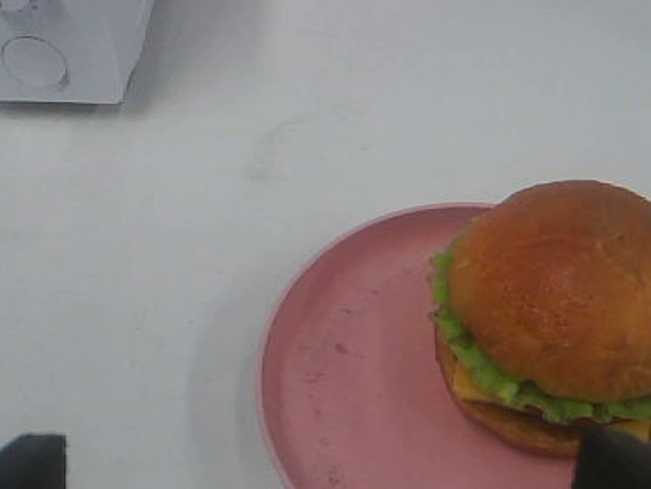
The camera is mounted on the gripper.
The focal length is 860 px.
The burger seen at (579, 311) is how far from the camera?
approximately 12.7 inches

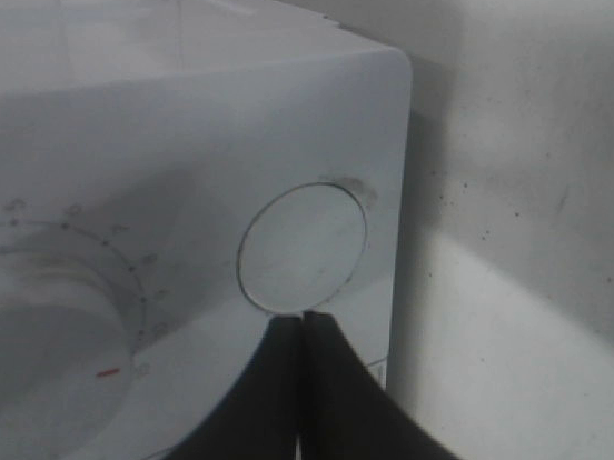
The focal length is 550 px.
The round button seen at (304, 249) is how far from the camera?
approximately 5.3 inches

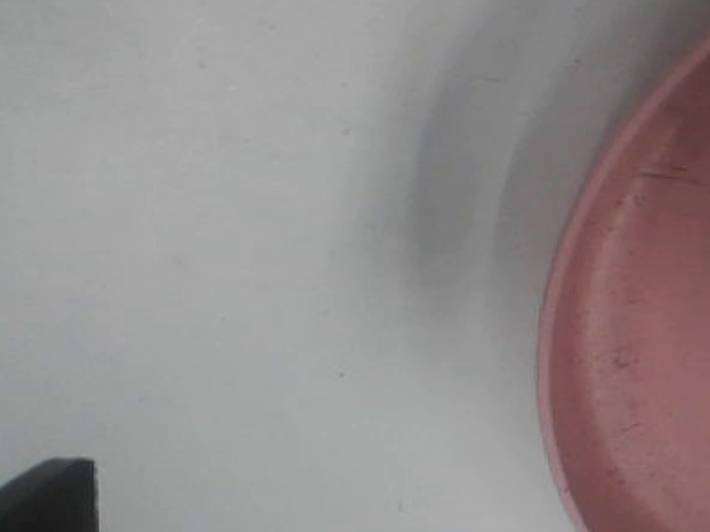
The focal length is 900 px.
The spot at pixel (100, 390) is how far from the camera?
approximately 9.7 inches

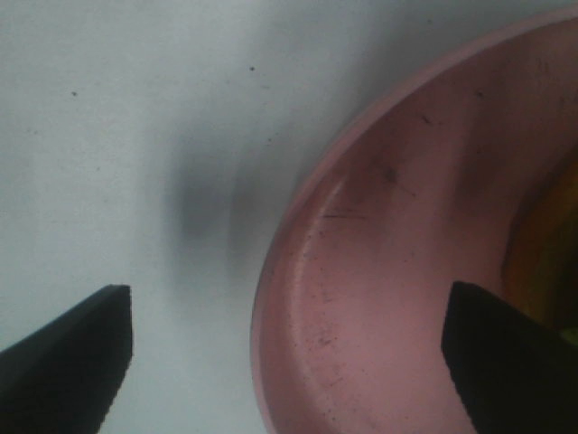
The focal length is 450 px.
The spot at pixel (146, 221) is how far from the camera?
approximately 6.1 inches

